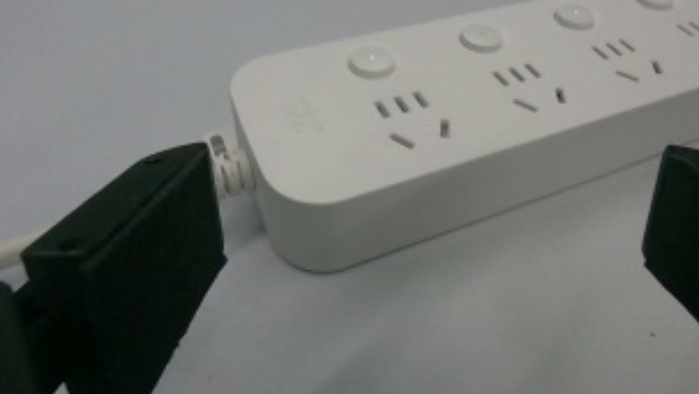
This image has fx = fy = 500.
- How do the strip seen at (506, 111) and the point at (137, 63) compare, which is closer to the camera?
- The strip seen at (506, 111).
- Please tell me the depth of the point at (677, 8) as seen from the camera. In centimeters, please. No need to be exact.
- 19 centimeters.
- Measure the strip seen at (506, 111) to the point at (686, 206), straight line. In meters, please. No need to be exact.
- 0.07 meters.
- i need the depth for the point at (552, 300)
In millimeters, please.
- 140 millimeters.
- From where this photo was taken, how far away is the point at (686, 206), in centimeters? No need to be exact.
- 8 centimeters.
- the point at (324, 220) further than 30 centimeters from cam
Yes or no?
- No.
